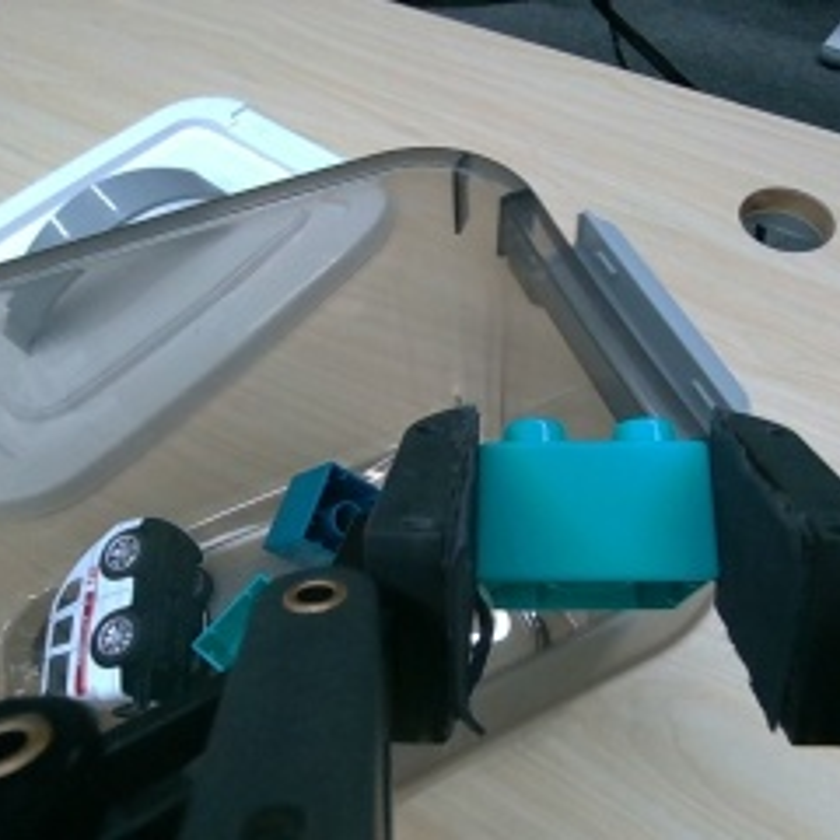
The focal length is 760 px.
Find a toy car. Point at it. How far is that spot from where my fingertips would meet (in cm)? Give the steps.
Where the fingertips would meet: pixel (587, 464), depth ≈ 11.2 cm
Toy car: pixel (127, 610), depth ≈ 23.5 cm
Forward = object depth − fingertip depth = 23.5 − 11.2 = 12.3 cm
Right of the fingertips ≈ -13.3 cm
Down from the fingertips ≈ 5.3 cm
Total distance = √(forward² + right² + down²) = √(12.3² + (-13.3)² + 5.3²) = 18.9 cm
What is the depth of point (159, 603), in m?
0.25
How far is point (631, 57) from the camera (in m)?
1.59
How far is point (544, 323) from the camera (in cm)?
22.1
